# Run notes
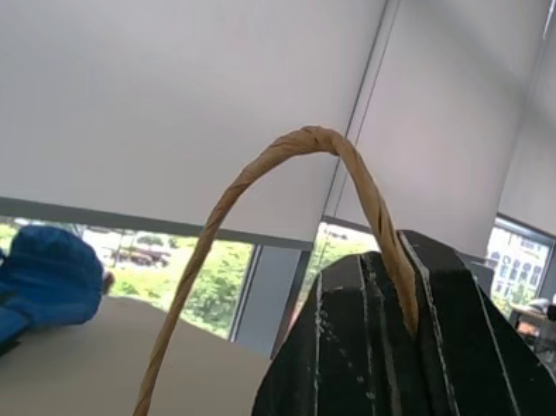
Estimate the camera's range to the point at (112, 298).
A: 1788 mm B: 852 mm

B

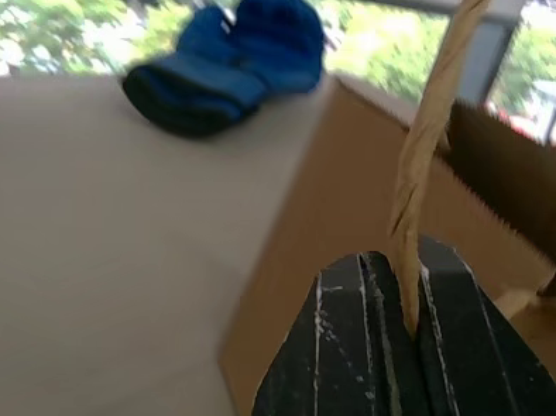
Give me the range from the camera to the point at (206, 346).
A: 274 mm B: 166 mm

A

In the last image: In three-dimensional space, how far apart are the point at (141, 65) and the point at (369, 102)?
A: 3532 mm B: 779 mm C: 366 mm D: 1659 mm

C

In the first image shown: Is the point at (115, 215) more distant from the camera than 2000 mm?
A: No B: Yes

A

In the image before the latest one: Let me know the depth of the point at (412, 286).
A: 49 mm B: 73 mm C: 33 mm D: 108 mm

B

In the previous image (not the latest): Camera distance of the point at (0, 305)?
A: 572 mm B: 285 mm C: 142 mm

A

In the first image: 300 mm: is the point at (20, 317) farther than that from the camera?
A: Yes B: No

A

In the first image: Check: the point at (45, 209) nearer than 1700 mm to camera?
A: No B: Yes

B

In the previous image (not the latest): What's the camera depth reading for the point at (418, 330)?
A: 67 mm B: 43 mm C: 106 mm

A

